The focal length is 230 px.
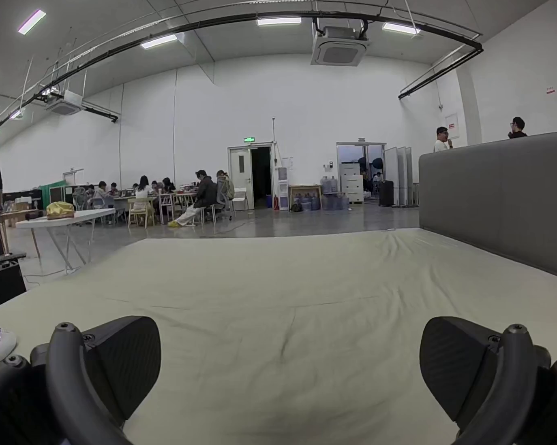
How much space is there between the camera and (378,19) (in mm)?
2650

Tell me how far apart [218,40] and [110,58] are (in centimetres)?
367.7

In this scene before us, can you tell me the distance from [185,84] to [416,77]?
8.334m

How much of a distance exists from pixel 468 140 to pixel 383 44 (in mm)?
4154

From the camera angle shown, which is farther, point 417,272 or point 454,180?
point 454,180

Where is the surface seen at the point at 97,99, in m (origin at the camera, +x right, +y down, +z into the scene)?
(-7.712, -4.982, 6.790)

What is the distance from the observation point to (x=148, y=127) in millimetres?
6968

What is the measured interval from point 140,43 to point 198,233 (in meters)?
3.947

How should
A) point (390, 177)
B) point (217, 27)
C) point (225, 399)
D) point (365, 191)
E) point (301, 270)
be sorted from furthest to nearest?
point (365, 191) → point (390, 177) → point (217, 27) → point (301, 270) → point (225, 399)

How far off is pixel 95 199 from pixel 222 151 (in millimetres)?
4188

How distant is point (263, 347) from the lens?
0.456 m

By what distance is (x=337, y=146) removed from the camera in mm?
6923

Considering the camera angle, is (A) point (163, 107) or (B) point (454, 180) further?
(A) point (163, 107)

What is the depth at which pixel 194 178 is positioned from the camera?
23.773ft

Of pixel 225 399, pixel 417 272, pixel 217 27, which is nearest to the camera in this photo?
pixel 225 399

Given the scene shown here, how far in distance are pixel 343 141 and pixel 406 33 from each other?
161.46 inches

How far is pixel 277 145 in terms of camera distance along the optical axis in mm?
6988

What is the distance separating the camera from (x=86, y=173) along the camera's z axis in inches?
286.61

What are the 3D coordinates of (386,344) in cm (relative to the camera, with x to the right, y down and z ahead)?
(22.5, 26.5, 41.6)

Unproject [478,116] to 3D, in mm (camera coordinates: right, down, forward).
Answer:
(6631, -3388, 5162)

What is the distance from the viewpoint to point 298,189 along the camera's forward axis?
6780 mm

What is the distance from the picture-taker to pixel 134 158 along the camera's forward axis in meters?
7.160

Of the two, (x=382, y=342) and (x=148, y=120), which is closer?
(x=382, y=342)
